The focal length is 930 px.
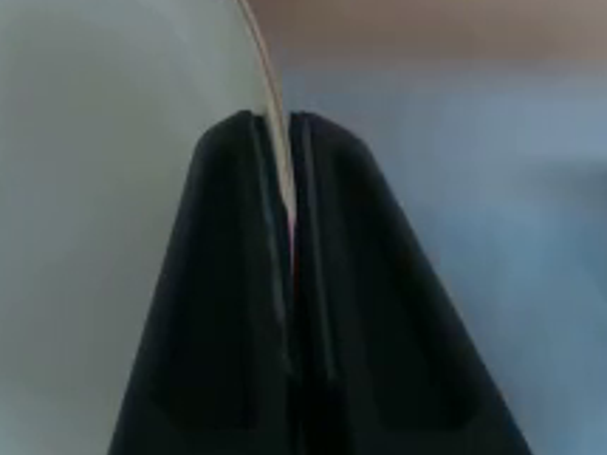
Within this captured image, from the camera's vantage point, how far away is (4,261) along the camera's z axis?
0.490ft

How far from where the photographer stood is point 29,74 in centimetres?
14.9

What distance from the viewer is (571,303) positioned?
0.829m

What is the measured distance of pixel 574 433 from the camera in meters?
0.826

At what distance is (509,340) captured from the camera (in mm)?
842
